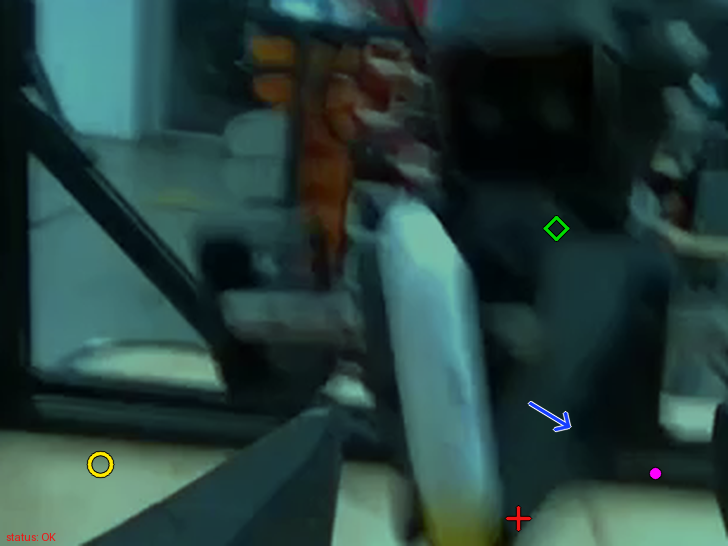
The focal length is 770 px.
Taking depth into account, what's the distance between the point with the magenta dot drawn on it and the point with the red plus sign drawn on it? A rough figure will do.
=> Approximately 480 mm.
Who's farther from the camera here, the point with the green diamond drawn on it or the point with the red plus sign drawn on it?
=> The point with the green diamond drawn on it, I'd say.
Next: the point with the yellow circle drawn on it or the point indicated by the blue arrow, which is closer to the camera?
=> Looks like the point indicated by the blue arrow.
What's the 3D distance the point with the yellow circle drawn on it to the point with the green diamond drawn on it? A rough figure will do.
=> Roughly 425 mm in a straight line.
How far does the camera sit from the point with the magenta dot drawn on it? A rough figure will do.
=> Around 561 mm.
